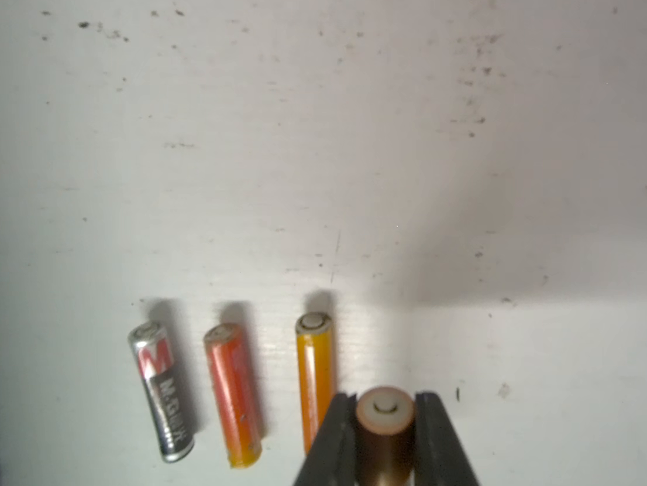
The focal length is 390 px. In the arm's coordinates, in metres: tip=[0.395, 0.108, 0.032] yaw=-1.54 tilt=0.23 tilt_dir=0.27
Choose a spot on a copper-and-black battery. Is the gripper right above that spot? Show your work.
Copper-and-black battery: at (384, 444)
Going straight down, the gripper lands at: (376, 416)
Error right in the image ≈ 0.002 m
Error up in the image ≈ 0.007 m, ignoring height (the point only appears below the landing spot because of the viewpoint)
Image right, in the arm's axes = (cos(yaw), sin(yaw)) = (cos(-1.54), sin(-1.54)) = (0.031, -1.000)
Image up, in the arm's axes = (-sin(yaw), cos(yaw)) = (1.000, 0.031)
Move = error right · image right + error up · image up = 0.002 · (0.031, -1.000) + 0.007 · (1.000, 0.031) = (0.007, -0.002) m
Goal = tip + move = (0.395, 0.108) + (0.007, -0.002) = (0.402, 0.106) m
Distance to move = √(0.007² + (-0.002)²) = 0.007 m
Lined up (within 0.02 m)? 0.007 < 0.02, so yes
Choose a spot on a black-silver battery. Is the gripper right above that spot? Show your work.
Black-silver battery: at (163, 389)
Going straight down, the gripper lands at: (376, 416)
Error right in the image ≈ -0.065 m
Error up in the image ≈ -0.011 m, ignoring height (the point only appears above the landing spot because of the viewpoint)
Image right, in the arm's axes = (cos(yaw), sin(yaw)) = (cos(-1.54), sin(-1.54)) = (0.031, -1.000)
Image up, in the arm's axes = (-sin(yaw), cos(yaw)) = (1.000, 0.031)
Move = error right · image right + error up · image up = -0.065 · (0.031, -1.000) + (-0.011) · (1.000, 0.031) = (-0.013, 0.065) m
Goal = tip + move = (0.395, 0.108) + (-0.013, 0.065) = (0.382, 0.173) m
Distance to move = √((-0.013)² + 0.065²) = 0.066 m
Lined up (within 0.02 m)? 0.066 ≥ 0.02, so no
